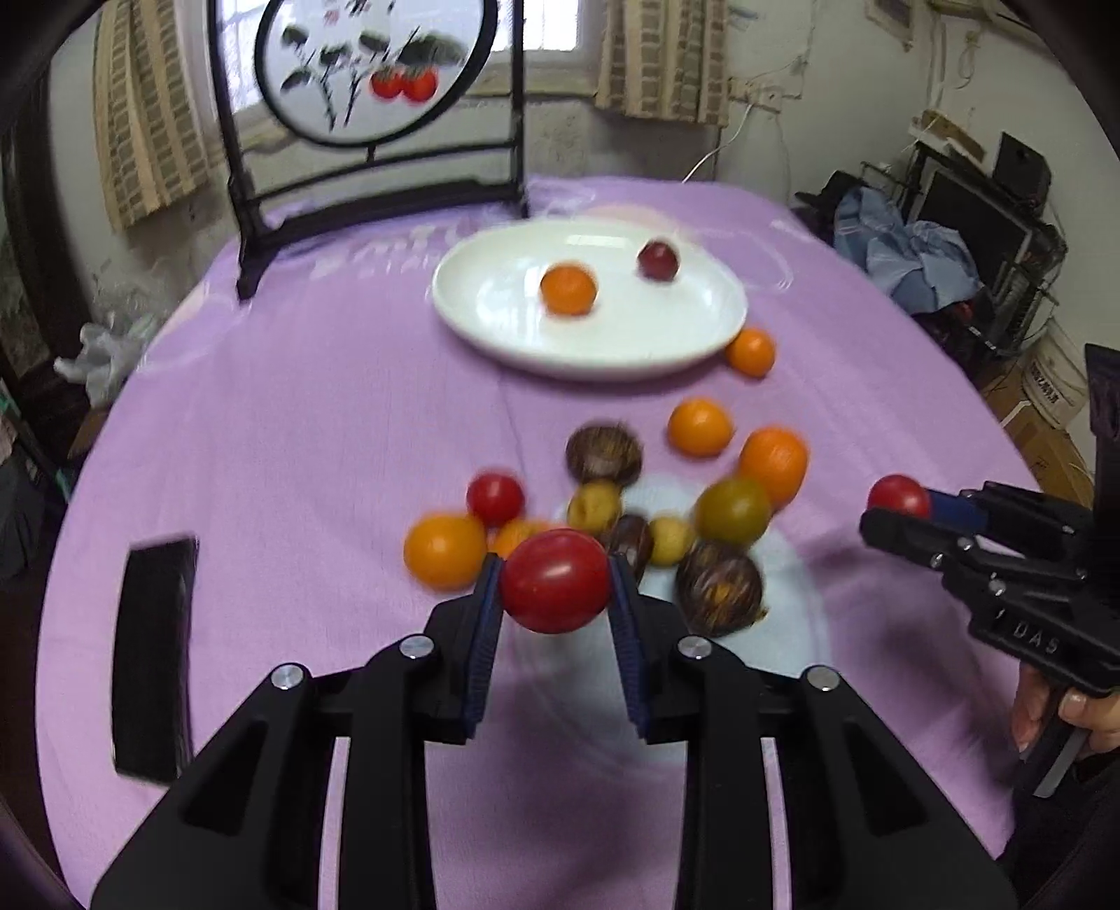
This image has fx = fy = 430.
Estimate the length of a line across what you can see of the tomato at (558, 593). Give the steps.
Actual size ≈ 2.8 cm
Endpoints: (543, 531), (568, 632)
Size in the image = √((568 - 543)² + (632 - 531)²) = 104 px
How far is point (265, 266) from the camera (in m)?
0.417
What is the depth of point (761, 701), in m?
0.064
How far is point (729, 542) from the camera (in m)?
0.189
